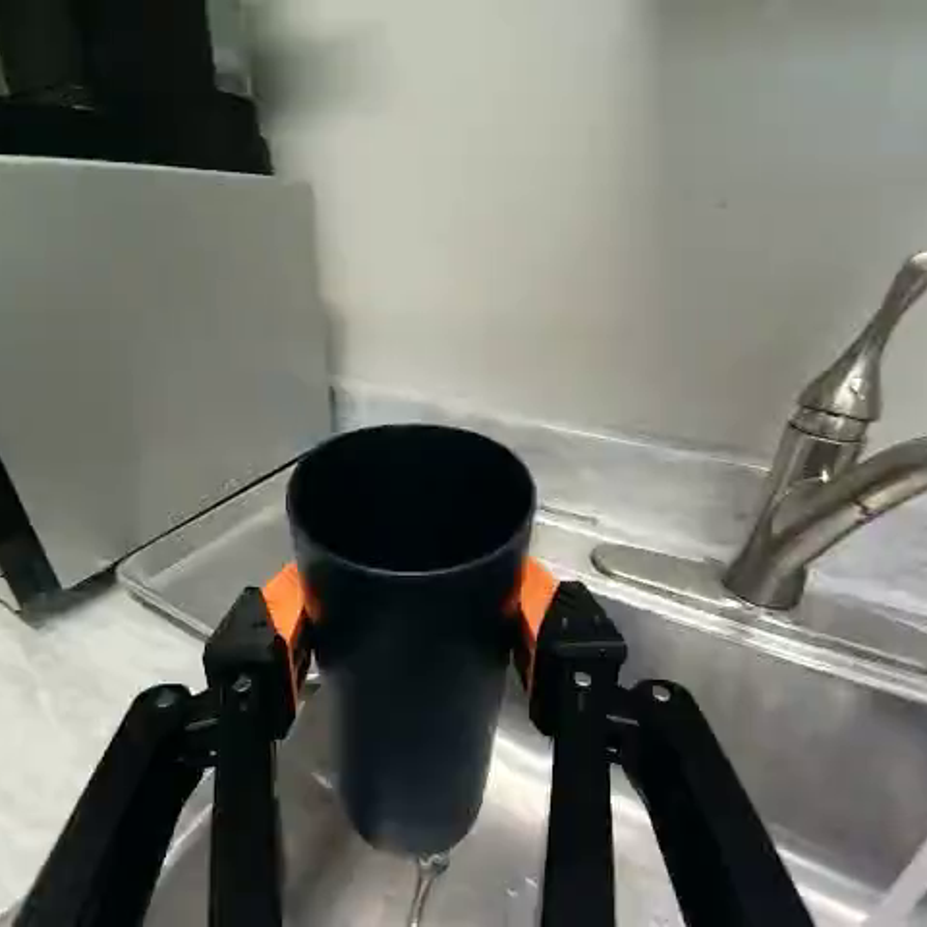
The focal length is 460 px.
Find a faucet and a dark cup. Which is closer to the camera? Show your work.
Faucet: at (821, 493), depth: about 29.7 cm
Dark cup: at (410, 516), depth: about 18.0 cm
Depths: 18.0 < 29.7
Answer: dark cup
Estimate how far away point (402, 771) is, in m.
0.153
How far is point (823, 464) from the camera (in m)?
0.311
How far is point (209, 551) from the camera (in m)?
0.451
